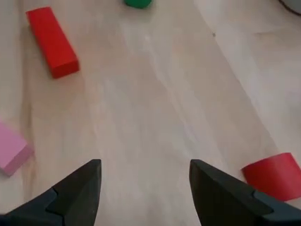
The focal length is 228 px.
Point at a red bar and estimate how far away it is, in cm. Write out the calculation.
Pixel: (53, 41)
Edge pixels: (39, 47), (65, 35)
Apparent size = sqrt((65 - 39)**2 + (47 - 35)**2) = 29 px
Physical size ~ 2.5 cm
Distance = focal length * physical size / apparent size = 228 * 2.5 / 29 = 19.7 cm
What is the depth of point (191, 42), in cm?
23.0
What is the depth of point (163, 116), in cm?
18.9
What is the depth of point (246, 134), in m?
0.19
